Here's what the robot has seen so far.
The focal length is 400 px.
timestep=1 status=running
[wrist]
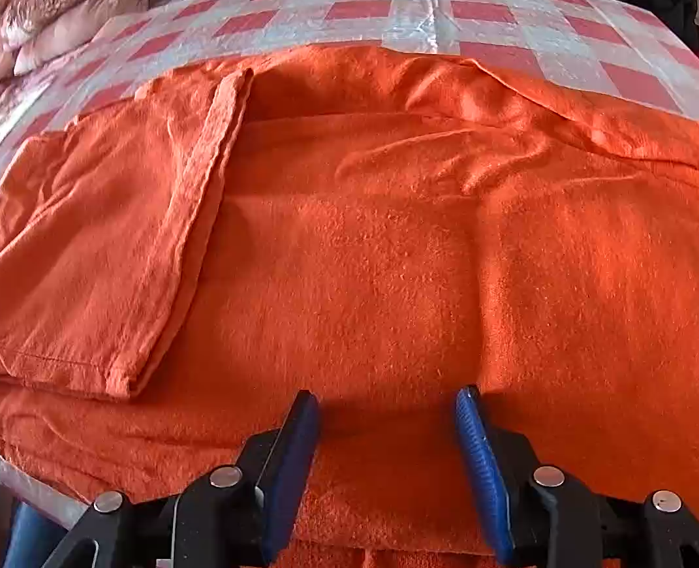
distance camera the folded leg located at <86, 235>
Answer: 16.8 centimetres
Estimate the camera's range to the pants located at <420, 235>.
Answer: 13.7 centimetres
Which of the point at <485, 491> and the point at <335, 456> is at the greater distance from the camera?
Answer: the point at <335, 456>
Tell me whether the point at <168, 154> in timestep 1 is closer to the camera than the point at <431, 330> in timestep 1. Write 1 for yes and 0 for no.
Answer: 0
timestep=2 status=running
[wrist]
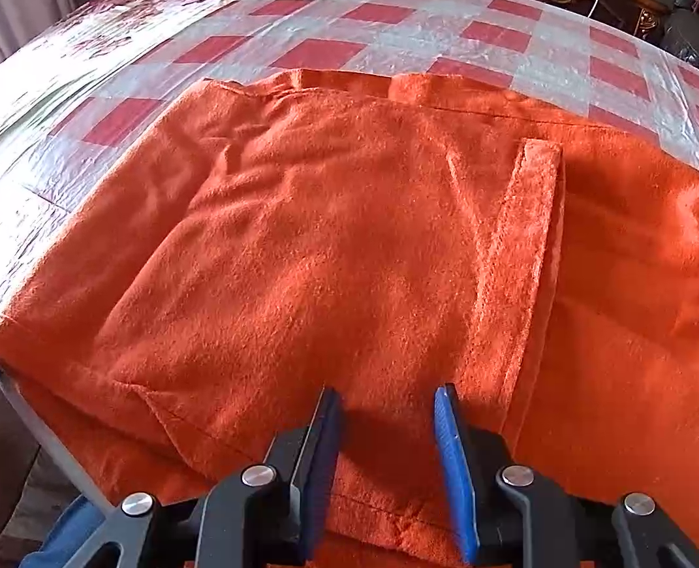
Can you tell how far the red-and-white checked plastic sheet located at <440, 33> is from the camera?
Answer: 28.4 centimetres
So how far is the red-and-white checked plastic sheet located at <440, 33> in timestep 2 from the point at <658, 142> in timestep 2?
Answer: 19.3 centimetres
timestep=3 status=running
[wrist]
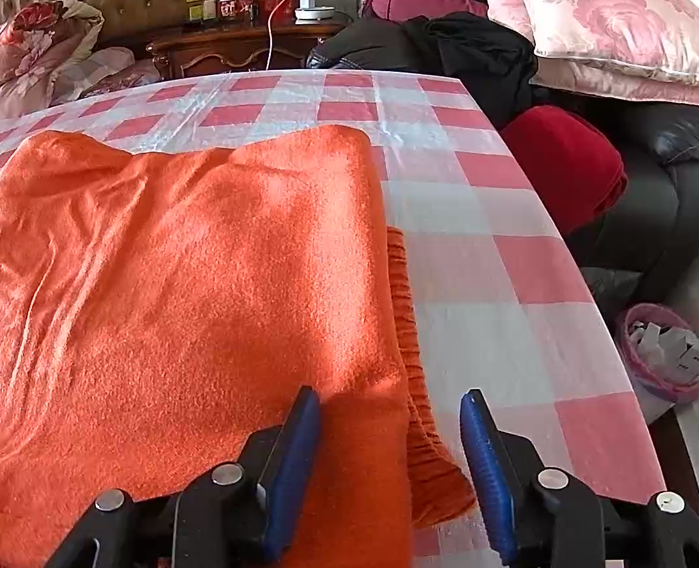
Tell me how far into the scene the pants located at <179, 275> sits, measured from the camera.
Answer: 15.2 centimetres
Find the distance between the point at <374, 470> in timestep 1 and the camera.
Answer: 10.3 centimetres
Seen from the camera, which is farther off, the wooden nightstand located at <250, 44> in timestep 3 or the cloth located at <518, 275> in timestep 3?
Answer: the wooden nightstand
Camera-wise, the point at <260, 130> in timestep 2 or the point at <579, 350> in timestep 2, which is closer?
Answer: the point at <579, 350> in timestep 2
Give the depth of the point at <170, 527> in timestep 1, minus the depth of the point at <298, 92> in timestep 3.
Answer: -33.1 centimetres
